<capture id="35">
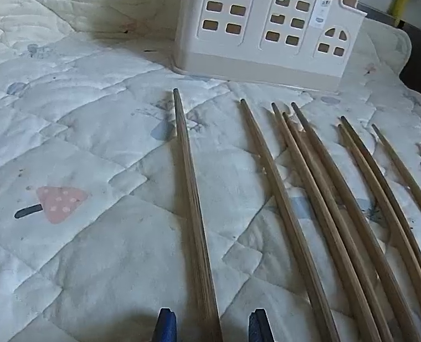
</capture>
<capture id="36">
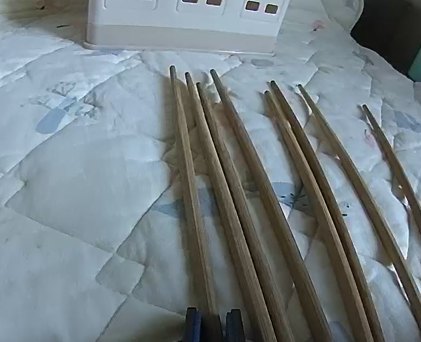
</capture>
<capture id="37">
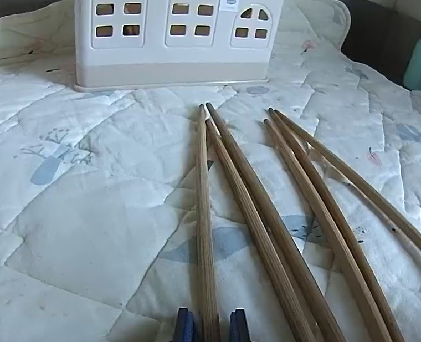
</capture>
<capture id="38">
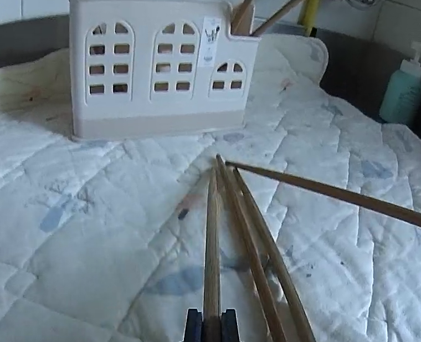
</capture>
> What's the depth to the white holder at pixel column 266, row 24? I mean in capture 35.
30.7 centimetres
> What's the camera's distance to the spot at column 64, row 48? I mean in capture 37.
36.0 centimetres
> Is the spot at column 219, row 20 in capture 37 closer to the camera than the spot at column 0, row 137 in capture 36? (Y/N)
N
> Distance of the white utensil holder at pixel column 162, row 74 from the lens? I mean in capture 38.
31.5 centimetres
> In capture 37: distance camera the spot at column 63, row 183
17.4 centimetres
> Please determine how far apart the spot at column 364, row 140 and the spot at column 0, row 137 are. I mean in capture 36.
25.4 centimetres
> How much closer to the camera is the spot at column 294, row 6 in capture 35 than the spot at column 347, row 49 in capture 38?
30.3 centimetres
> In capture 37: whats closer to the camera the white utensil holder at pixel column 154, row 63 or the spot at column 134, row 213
the spot at column 134, row 213
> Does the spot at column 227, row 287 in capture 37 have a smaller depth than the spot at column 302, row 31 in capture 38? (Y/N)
Y
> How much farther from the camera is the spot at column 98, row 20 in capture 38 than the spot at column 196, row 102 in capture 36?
3.9 centimetres
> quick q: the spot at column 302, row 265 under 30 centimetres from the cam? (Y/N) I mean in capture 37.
Y
